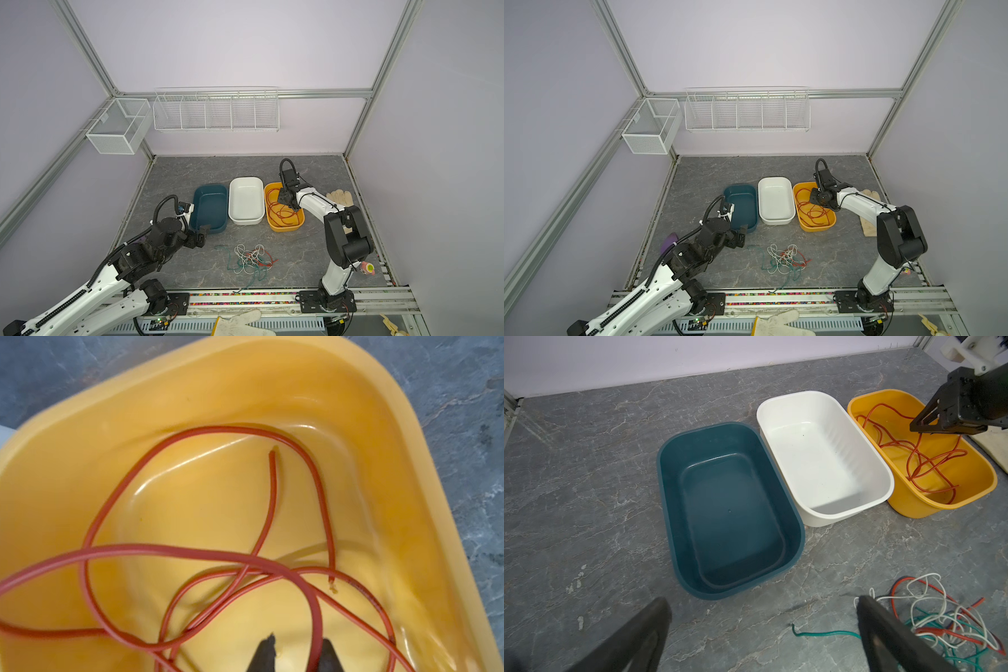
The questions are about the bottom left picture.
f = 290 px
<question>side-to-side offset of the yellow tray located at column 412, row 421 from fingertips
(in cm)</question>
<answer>3.6 right</answer>
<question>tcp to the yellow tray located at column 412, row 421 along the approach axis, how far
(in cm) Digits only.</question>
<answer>2.3</answer>
